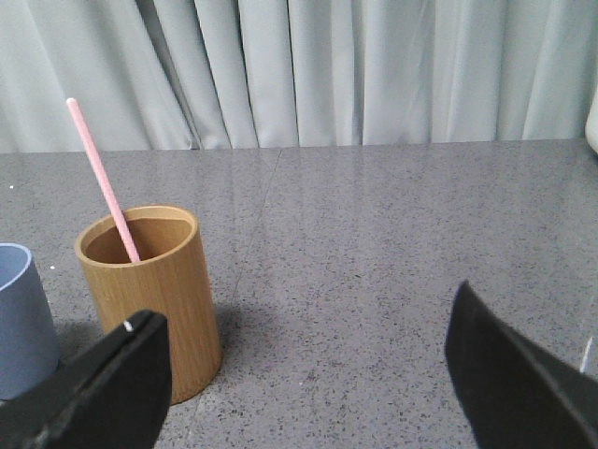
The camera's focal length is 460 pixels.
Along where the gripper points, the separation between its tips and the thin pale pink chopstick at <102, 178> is 0.23 metres.
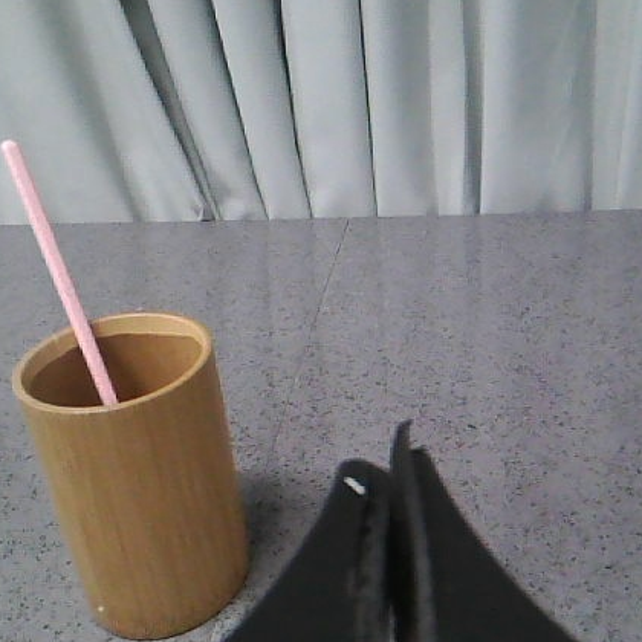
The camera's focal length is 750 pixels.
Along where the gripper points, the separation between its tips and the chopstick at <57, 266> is 0.23 metres.
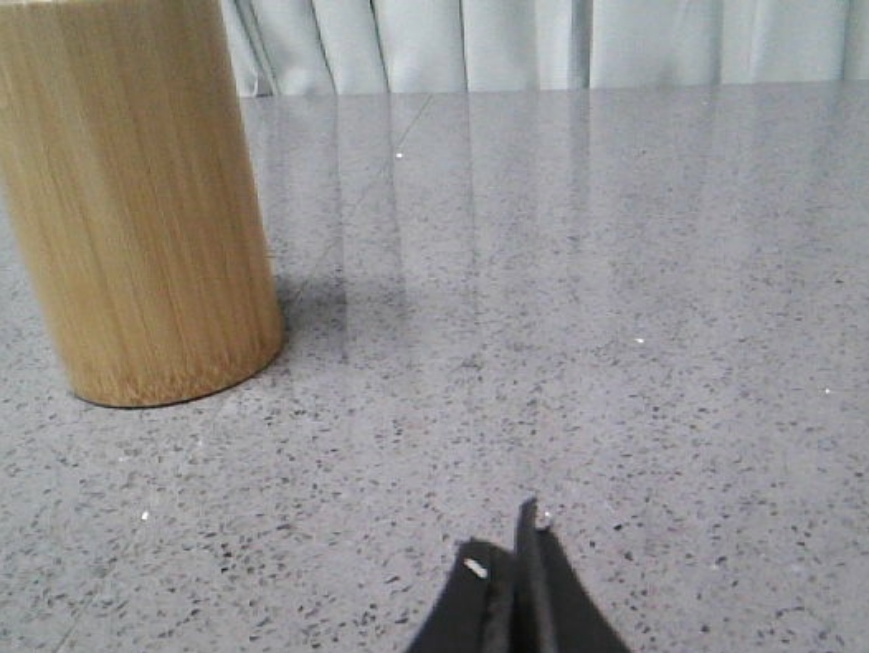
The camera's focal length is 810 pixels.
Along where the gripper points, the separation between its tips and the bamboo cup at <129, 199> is 0.15 metres.
